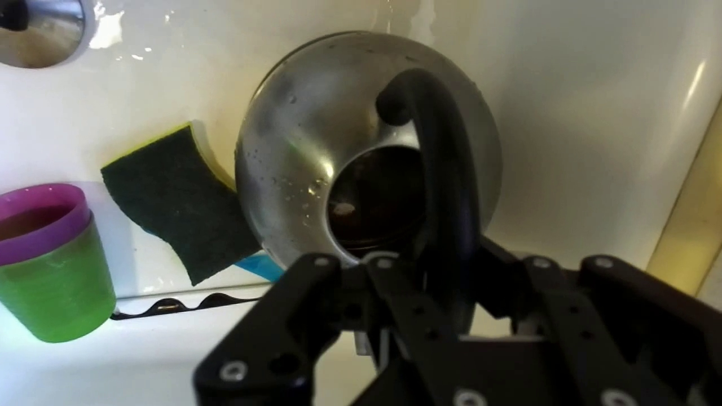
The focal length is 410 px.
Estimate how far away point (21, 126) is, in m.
0.295
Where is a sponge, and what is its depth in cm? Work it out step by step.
Position in the image: (169, 193)
Endpoints: (142, 147), (223, 269)
Apparent size = √((223 - 142)² + (269 - 147)²) = 146 px
Actual size ≈ 11.3 cm
Depth = focal length · actual size / apparent size = 410 · 11.3 / 146 = 31.7 cm
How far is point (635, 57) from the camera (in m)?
0.247
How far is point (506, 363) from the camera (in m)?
0.087
